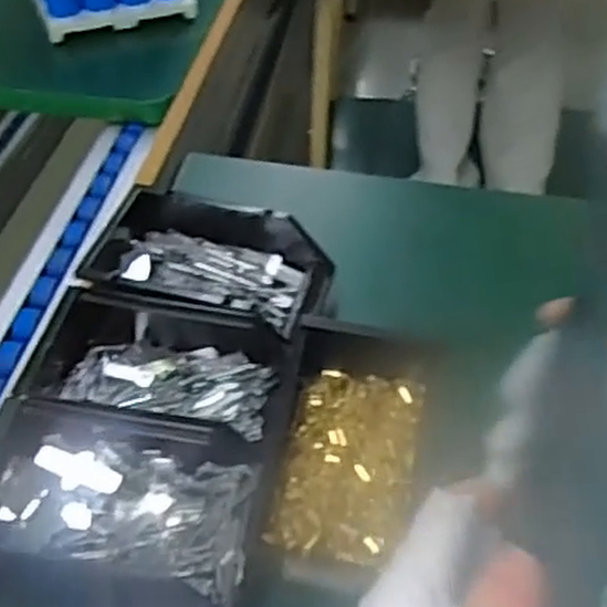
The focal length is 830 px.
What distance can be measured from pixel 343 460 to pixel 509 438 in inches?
10.57

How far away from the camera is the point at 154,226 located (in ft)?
2.25

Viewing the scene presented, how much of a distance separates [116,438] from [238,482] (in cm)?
8.5

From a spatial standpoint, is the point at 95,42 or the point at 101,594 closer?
the point at 101,594

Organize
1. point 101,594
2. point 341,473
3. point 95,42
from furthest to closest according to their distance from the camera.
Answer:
point 95,42
point 341,473
point 101,594

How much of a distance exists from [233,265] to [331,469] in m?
0.21

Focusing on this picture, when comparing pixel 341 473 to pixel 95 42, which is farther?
pixel 95 42

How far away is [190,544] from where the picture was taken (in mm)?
514

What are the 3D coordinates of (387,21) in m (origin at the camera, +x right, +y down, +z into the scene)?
(0.242, -0.813, 2.359)

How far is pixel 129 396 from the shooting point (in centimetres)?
59.1

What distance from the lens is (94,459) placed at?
533 millimetres

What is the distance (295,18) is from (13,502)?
123.8 centimetres

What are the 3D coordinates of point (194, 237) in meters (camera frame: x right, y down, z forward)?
(-0.092, -0.056, 0.690)

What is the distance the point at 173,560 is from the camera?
0.51m

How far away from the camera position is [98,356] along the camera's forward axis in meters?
0.61

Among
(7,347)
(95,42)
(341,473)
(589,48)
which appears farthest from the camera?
(589,48)

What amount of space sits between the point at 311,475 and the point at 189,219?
0.831ft

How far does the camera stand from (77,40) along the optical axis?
3.055 feet

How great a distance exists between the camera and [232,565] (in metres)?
0.49

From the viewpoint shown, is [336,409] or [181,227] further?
[181,227]

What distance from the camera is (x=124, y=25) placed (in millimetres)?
942

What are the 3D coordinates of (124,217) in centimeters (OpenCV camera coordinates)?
(-14.8, -7.1, 67.7)

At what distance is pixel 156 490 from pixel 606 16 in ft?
4.94
